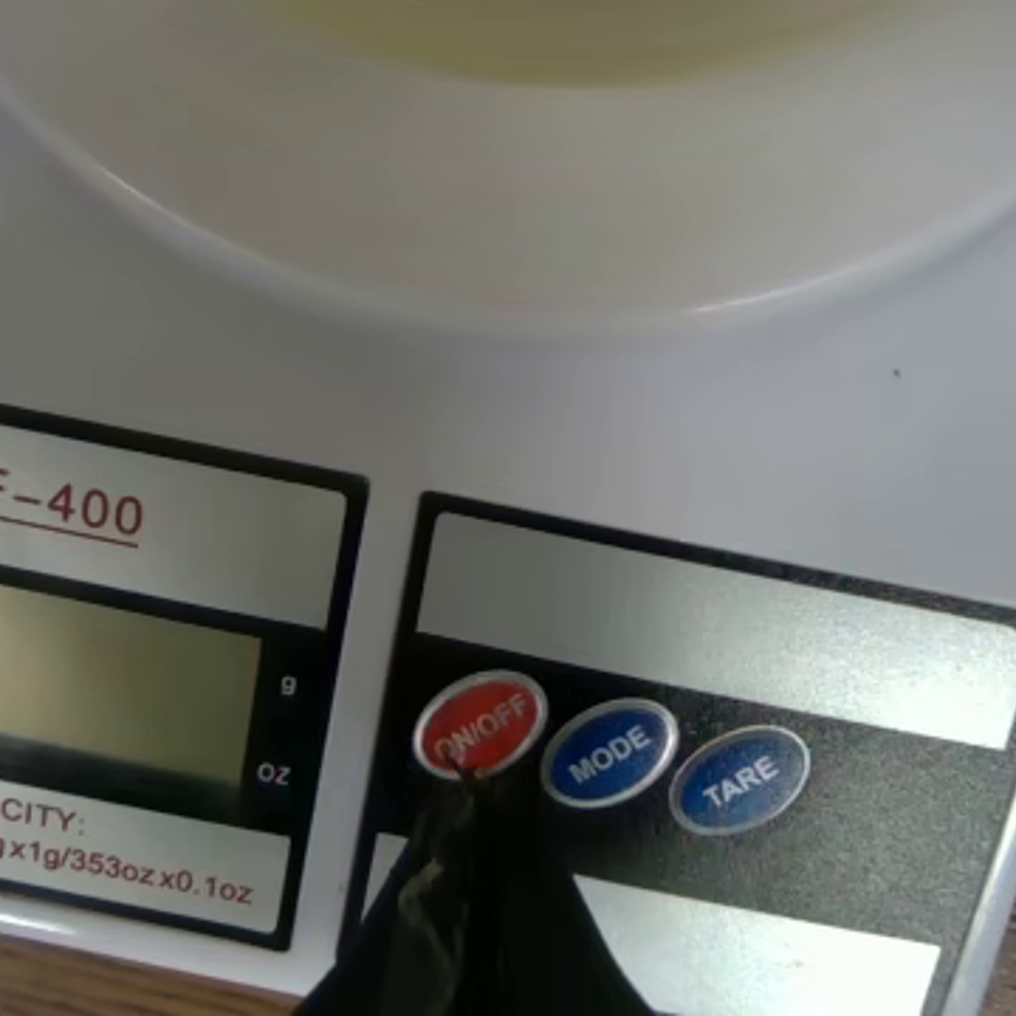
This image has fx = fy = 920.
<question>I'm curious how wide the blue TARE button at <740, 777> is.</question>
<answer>11 mm</answer>
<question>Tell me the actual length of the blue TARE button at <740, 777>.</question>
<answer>16 mm</answer>
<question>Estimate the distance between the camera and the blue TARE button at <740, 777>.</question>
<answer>99 mm</answer>
